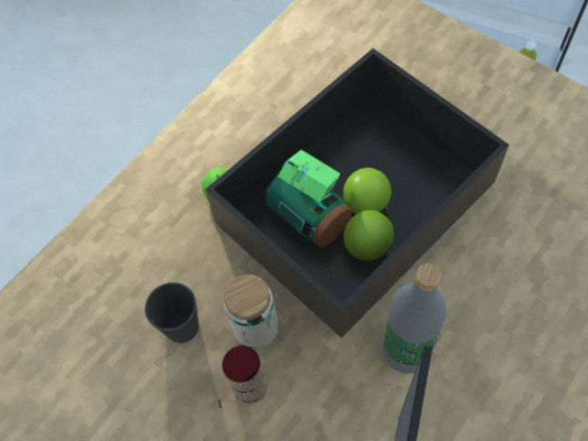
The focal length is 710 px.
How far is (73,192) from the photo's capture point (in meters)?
2.226

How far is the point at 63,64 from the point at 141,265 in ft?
4.858

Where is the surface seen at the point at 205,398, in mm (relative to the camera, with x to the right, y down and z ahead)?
(-137, 275, 1110)

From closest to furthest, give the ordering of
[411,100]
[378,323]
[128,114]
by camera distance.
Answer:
[378,323] < [411,100] < [128,114]

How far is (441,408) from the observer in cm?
108.3

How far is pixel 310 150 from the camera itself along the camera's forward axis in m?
1.310

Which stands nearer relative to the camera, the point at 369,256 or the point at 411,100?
the point at 369,256

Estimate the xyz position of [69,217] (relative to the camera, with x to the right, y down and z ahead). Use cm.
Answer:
(-67.8, -1.0, 218.6)

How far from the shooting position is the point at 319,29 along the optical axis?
1.448m

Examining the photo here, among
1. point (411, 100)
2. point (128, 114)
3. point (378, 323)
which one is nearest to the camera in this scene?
point (378, 323)

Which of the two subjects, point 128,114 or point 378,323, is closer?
point 378,323

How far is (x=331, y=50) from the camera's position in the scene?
1.420 meters

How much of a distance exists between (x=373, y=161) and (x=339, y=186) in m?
0.081

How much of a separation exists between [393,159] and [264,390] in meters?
0.480

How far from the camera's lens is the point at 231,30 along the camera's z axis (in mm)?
2504

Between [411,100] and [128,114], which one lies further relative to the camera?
[128,114]

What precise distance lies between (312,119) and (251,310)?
0.391 meters

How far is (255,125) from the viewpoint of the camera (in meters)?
1.345

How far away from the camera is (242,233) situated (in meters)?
1.162

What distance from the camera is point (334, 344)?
1140 mm

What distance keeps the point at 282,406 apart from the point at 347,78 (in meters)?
0.565

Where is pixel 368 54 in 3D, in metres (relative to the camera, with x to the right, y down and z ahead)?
(0.132, -0.293, 1.258)

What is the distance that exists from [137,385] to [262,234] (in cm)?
30.7
